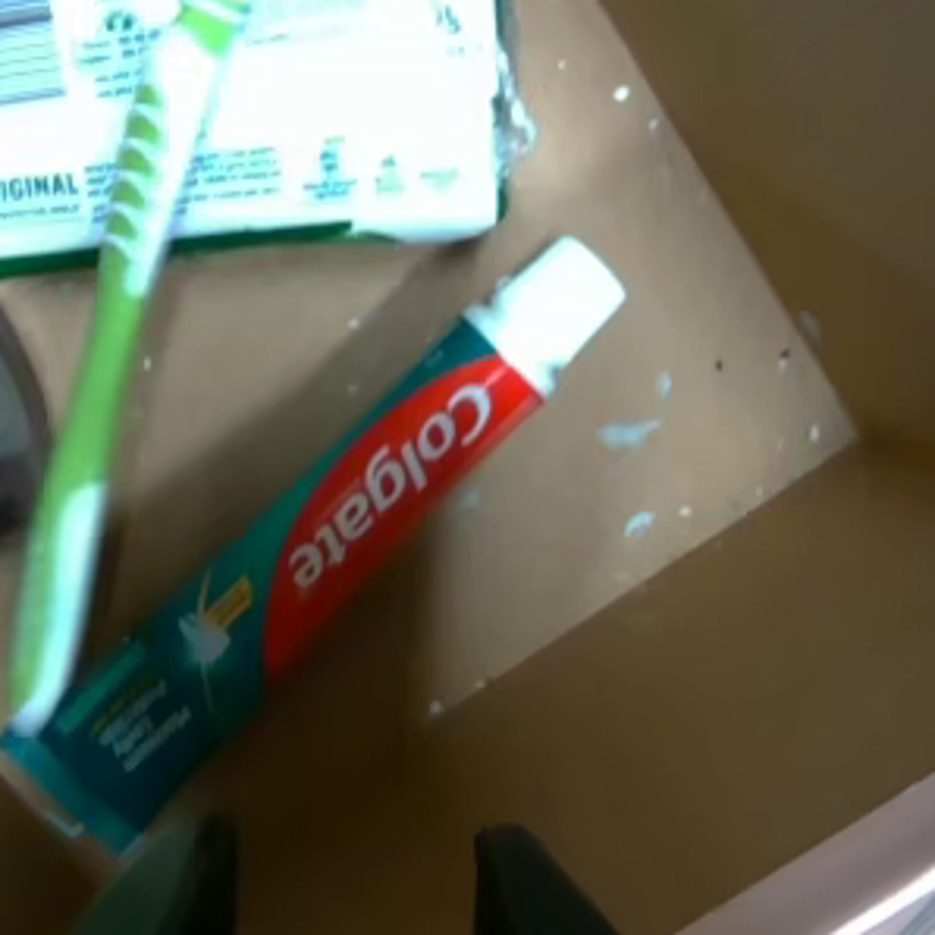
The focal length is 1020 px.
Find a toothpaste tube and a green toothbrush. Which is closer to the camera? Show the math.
Toothpaste tube: pixel (161, 701), depth ≈ 19.2 cm
Green toothbrush: pixel (180, 80), depth ≈ 15.5 cm
Comparison: 15.5 < 19.2
Answer: green toothbrush
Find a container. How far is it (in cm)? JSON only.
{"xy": [898, 541], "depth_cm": 16.1}
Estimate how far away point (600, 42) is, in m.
0.18
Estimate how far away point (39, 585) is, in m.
0.18
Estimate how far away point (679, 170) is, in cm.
18.9
